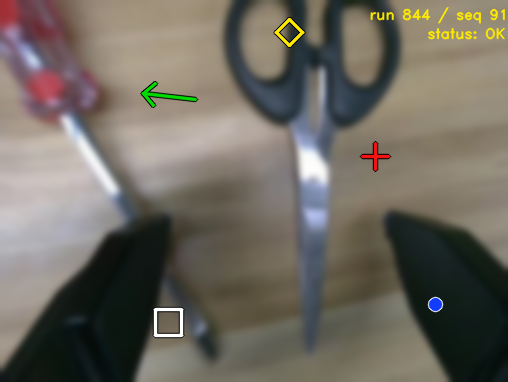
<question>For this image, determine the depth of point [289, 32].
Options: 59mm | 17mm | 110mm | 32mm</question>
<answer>110mm</answer>
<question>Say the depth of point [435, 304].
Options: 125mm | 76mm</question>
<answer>76mm</answer>
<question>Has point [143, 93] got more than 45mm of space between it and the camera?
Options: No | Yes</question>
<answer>Yes</answer>
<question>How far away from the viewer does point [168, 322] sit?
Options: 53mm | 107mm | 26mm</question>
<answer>107mm</answer>
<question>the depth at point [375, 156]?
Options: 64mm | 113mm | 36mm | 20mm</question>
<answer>113mm</answer>
